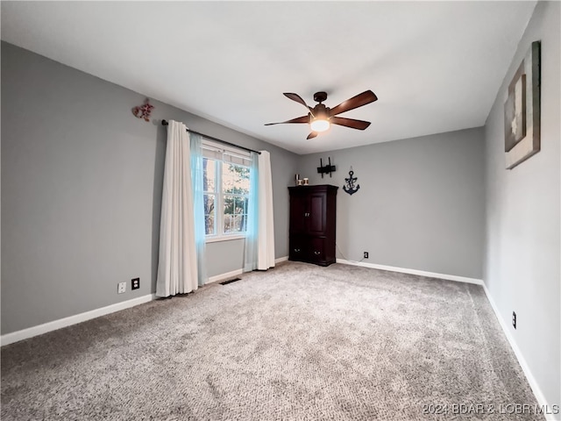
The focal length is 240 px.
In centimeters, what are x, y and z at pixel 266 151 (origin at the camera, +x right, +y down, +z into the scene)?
(-25, -109, 448)

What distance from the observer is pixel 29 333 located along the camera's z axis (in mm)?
2033

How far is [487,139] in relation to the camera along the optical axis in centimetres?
330

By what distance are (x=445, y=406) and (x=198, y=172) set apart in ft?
10.7

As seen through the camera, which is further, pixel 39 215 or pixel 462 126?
pixel 462 126

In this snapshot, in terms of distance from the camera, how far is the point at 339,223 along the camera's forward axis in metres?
5.01

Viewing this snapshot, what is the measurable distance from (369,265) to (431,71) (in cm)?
336

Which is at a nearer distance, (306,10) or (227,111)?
(306,10)

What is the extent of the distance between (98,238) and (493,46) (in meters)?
3.91

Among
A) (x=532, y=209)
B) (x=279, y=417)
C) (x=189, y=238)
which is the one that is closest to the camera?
(x=279, y=417)

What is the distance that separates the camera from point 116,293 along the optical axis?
2.59 meters

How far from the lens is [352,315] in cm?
252

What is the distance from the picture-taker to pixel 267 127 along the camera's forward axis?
385cm

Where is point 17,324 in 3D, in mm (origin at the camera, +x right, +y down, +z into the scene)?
(-2152, 934, 1979)

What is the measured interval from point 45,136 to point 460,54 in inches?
143

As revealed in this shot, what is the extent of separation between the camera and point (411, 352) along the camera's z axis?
187 cm

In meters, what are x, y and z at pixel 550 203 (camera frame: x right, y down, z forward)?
(1.46, -0.04, 1.31)

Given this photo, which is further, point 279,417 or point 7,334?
point 7,334

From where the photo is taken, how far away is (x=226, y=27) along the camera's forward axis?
69.5 inches

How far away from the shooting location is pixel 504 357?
1.80m

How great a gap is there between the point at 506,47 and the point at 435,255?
304cm

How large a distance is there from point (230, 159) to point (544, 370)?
3.85 metres

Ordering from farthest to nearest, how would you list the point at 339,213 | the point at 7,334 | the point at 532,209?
the point at 339,213 → the point at 7,334 → the point at 532,209
